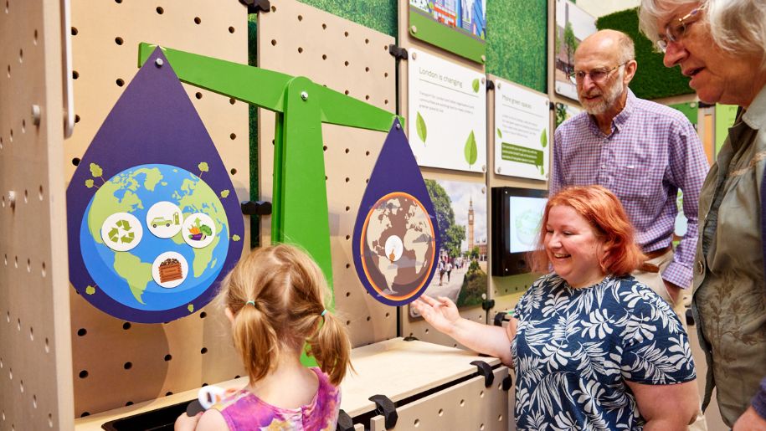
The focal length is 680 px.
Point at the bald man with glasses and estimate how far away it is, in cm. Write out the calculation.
Pixel: (633, 158)
Opposite edges: (585, 40), (683, 321)
Apparent size = sqrt((683 - 585)^2 + (321 - 40)^2) = 298 px
Actual size ≈ 83.4 cm
Depth = focal length * actual size / apparent size = 680 * 83.4 / 298 = 190.3 cm
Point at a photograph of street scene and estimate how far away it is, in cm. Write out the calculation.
Pixel: (460, 242)
Opposite edges: (460, 182), (460, 305)
Apparent size = 305 - 182 = 123 px
Actual size ≈ 37.4 cm
Depth = focal length * actual size / apparent size = 680 * 37.4 / 123 = 206.8 cm
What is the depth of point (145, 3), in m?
1.341
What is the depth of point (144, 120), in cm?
121.9
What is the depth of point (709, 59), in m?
1.178
